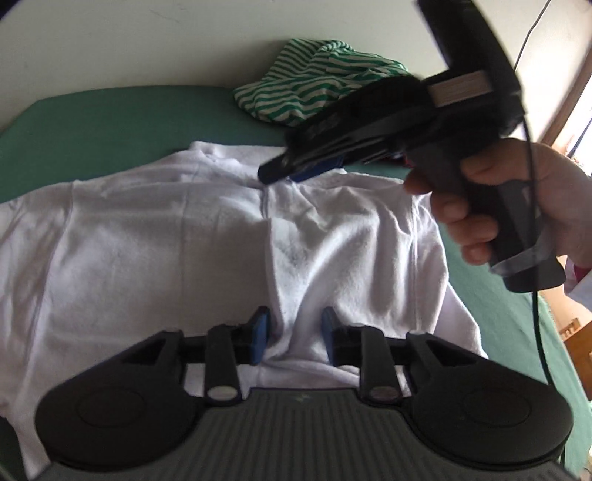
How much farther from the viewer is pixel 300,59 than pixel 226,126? Approx. 6.7 centimetres
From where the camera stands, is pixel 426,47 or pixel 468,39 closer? Pixel 468,39
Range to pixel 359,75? Approx. 35.1 centimetres
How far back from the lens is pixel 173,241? Approx. 16.6 centimetres
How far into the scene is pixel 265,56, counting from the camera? Approx. 40.1 centimetres
